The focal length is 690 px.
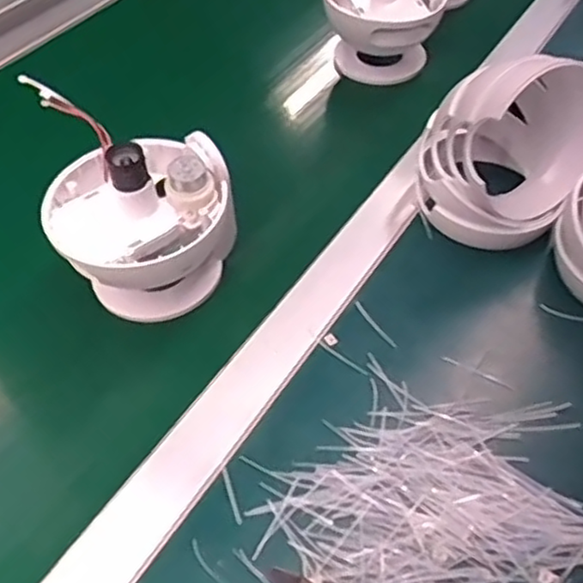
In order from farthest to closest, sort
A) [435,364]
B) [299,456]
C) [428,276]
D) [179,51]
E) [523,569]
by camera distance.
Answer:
[179,51]
[428,276]
[435,364]
[299,456]
[523,569]

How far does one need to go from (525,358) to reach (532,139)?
0.641 ft

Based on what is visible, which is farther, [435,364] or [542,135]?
[542,135]

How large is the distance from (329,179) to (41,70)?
36.3cm

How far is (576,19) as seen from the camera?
2.772 feet

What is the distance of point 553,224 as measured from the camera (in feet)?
1.690

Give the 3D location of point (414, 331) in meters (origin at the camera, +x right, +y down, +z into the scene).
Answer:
(0.086, 0.028, 0.476)

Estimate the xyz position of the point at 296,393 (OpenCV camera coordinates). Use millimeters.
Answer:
(4, 65, 444)

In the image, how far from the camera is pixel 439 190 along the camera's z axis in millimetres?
502

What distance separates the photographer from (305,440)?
424 millimetres

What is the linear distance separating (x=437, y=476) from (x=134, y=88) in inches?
23.72

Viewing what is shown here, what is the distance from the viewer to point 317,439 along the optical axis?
1.395 feet

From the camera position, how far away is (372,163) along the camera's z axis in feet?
2.453

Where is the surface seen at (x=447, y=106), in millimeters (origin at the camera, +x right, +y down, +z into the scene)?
(114, -135, 489)

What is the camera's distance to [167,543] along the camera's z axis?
0.390 metres

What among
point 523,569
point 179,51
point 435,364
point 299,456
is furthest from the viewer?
point 179,51

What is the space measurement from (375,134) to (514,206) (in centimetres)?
26.6

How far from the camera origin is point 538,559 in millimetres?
378

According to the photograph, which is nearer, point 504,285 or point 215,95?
point 504,285

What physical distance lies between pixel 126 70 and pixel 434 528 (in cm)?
63.8

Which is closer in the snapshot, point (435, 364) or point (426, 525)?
point (426, 525)

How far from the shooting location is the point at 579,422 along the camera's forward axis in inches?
16.90

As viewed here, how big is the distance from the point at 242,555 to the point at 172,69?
59.4cm
